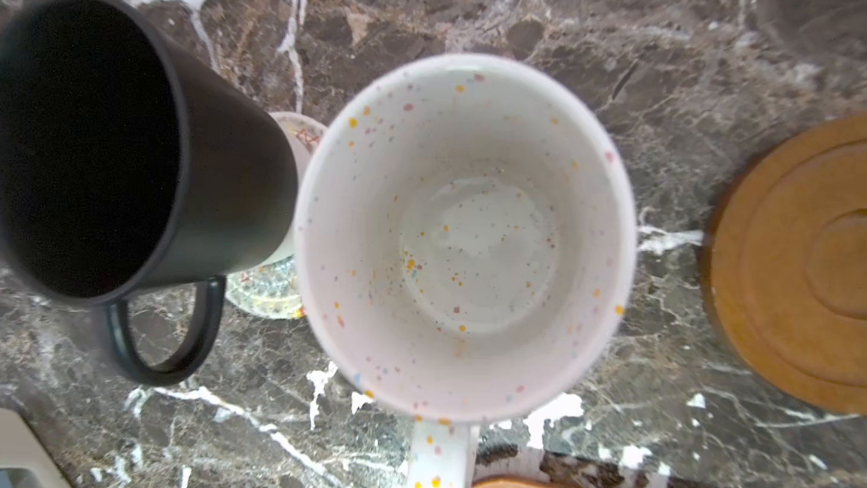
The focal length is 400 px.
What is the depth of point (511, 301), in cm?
19.8
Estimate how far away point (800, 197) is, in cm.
16.0
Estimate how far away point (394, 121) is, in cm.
11.7
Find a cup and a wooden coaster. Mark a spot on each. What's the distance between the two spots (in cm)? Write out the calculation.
Cup: at (464, 211), depth ≈ 19.4 cm
Wooden coaster: at (847, 255), depth ≈ 16.0 cm
Offset in the image plane ≈ 14.9 cm
Depth offset = 19.4 − 16.0 = 3.4 cm
Distance = √(offset in the image plane² + depth offset²) = √(14.9² + 3.4²) = 15.3 cm
